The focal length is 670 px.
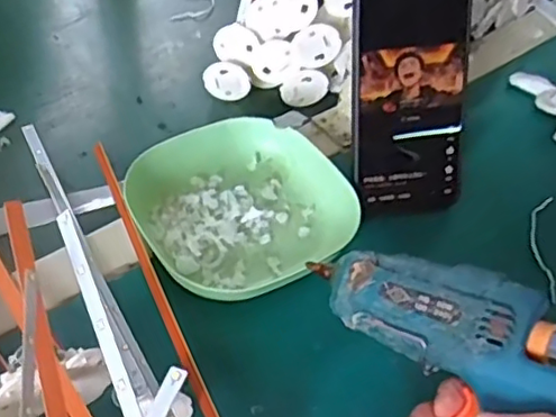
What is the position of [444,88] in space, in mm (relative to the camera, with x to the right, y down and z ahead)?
(110, -80, 469)

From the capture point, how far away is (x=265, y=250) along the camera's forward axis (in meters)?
0.453

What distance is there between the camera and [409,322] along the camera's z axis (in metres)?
0.344

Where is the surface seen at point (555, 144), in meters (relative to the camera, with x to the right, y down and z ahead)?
(0.216, -0.049, 0.557)

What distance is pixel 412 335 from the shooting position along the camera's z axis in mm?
342

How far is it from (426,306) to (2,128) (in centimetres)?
37.0

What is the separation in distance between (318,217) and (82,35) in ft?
1.060

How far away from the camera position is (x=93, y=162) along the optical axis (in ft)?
1.685

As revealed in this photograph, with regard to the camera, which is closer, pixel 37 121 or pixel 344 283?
pixel 344 283

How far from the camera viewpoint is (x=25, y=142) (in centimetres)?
52.1

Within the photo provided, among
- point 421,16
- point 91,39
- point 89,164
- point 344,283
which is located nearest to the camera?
point 344,283

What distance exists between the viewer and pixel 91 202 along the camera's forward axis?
0.482 m

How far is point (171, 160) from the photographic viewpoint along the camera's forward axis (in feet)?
1.567

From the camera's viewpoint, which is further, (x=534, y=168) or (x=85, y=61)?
(x=85, y=61)

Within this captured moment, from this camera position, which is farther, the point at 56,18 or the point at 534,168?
the point at 56,18

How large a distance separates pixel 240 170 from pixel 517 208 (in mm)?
204

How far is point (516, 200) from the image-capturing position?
51.9 centimetres

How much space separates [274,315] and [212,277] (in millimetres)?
50

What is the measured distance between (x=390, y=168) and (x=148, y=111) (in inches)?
8.39

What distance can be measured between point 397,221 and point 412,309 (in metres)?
0.137

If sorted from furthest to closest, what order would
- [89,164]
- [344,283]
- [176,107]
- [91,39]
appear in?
[91,39] → [176,107] → [89,164] → [344,283]

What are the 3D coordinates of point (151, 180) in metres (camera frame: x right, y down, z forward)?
(-0.090, -0.020, 0.467)

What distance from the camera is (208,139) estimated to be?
0.492 metres
